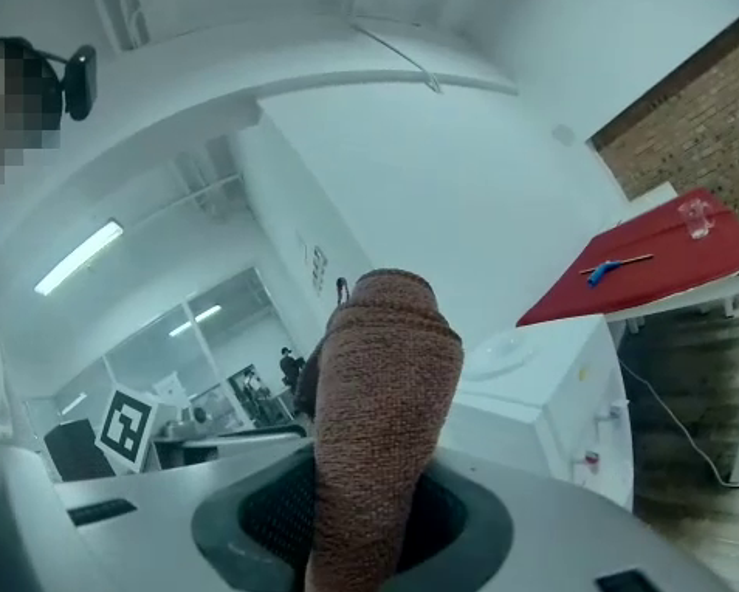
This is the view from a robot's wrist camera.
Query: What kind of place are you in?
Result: An indoor workspace, like an office or lab.
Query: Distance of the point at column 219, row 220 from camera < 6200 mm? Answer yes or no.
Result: yes
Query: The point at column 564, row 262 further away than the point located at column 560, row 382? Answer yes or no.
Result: yes
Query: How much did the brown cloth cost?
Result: Can't tell from the photo.
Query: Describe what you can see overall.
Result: A brown, textured cloth stands out in front of me, rising from a dark-rimmed opening in a grey surface. To the right is a red surface with a clear plastic-looking item and a blue object on it, with a brick wall beyond. On the left are a black-and-white square marker, large glass panes and a bright ceiling light.
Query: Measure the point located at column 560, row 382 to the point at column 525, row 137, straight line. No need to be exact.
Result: The direct distance between the point located at column 560, row 382 and the point at column 525, row 137 works out to 1859 mm.
